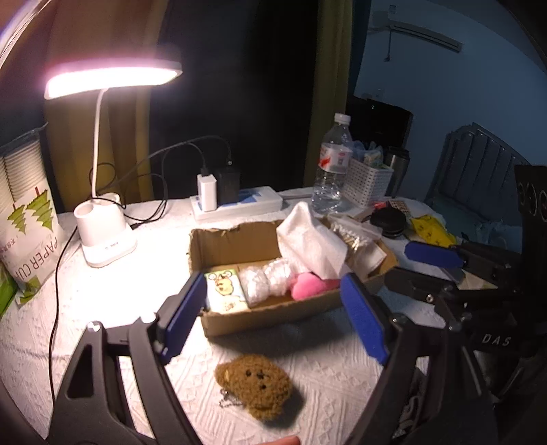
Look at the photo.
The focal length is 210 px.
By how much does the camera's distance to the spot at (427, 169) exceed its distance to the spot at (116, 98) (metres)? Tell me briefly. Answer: Something like 1.31 metres.
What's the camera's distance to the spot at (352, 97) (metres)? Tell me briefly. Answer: Estimated at 1.35 metres.
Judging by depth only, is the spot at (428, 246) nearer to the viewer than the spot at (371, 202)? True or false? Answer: True
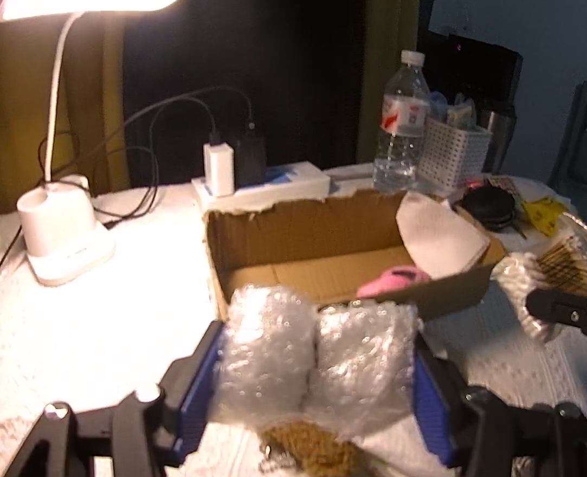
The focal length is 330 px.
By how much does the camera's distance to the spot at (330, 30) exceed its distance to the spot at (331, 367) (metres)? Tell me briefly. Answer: Something like 0.77 metres.
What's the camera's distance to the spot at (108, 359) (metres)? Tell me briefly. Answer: Estimated at 0.22 metres.
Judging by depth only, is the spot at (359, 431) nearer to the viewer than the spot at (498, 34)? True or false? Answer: True
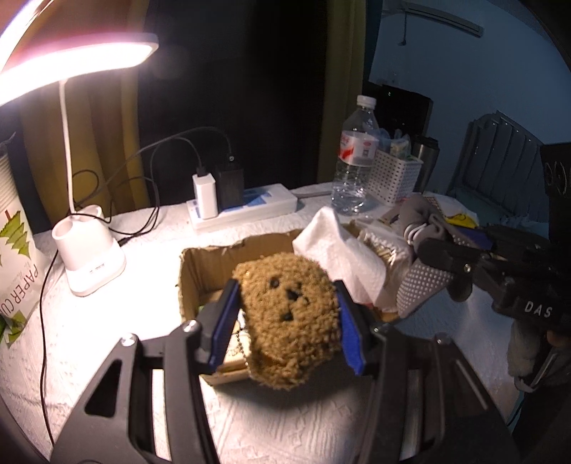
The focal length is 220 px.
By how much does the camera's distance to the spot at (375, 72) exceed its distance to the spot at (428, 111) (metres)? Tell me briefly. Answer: Something like 0.22 metres.
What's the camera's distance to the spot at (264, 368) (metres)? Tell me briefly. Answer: Estimated at 0.09 metres.
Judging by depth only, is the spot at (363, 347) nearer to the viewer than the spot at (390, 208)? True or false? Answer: True
